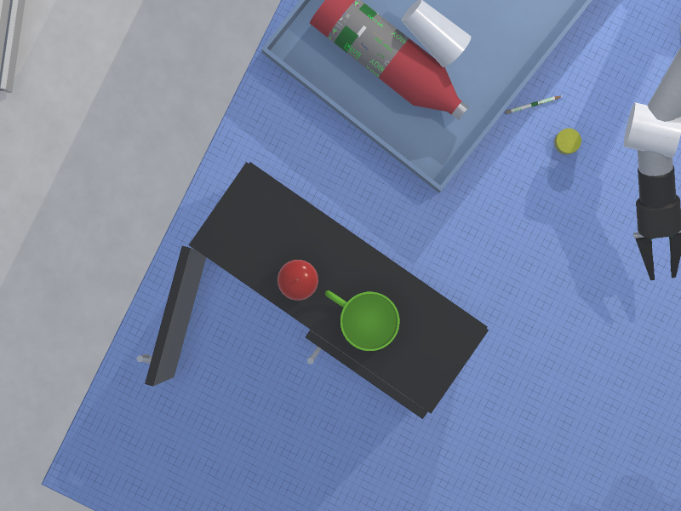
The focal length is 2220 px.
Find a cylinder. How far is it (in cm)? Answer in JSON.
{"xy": [567, 141], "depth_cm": 390.7}
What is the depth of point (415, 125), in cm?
394.8
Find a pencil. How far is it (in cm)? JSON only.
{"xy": [532, 105], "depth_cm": 394.5}
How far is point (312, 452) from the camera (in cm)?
393.9
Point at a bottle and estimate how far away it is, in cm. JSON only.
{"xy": [388, 54], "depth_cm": 386.3}
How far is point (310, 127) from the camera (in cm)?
395.1
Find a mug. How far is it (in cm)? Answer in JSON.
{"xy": [368, 320], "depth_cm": 350.1}
